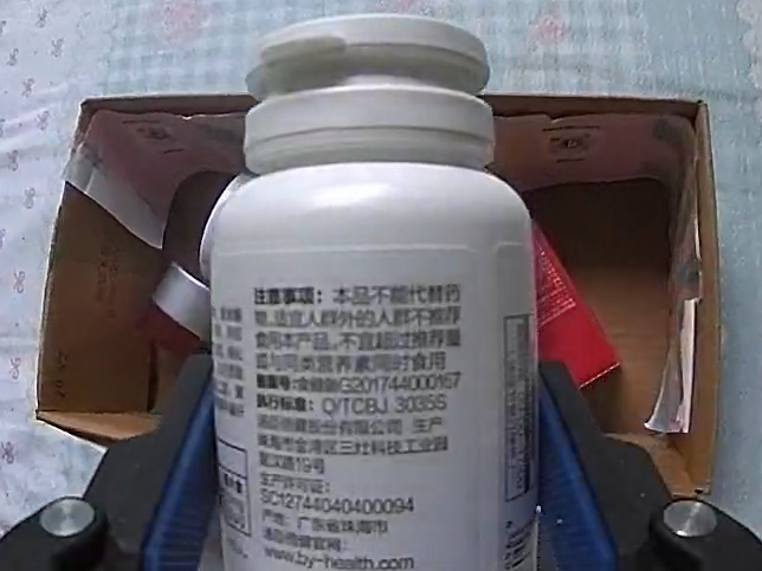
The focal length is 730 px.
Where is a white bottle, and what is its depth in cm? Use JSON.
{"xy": [373, 264], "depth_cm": 8.4}
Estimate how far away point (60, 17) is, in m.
0.526
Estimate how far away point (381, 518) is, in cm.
8.1
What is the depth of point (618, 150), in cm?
34.2
